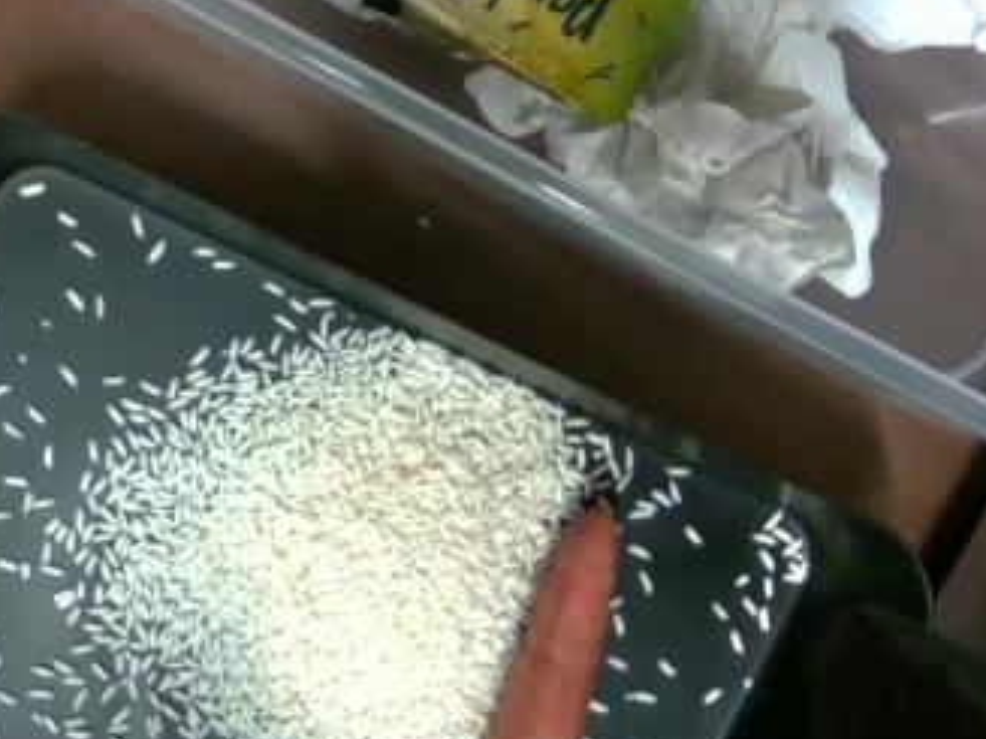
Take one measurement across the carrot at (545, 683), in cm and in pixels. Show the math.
Real span ≈ 2.1 cm
Opposite edges: (508, 676), (591, 693)
Apparent span = √((591 − 508)² + (693 − 676)²) = 85 px
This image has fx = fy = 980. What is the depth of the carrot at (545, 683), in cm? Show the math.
Depth = focal length × real span ÷ apparent span = 980 × 2.1 ÷ 85 = 24.2 cm
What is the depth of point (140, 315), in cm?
26.2
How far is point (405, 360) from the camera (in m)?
0.264
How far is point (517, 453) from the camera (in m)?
0.265
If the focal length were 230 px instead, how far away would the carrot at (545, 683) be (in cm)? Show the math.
Depth = focal length × real span ÷ apparent span = 230 × 2.1 ÷ 85 = 5.7 cm
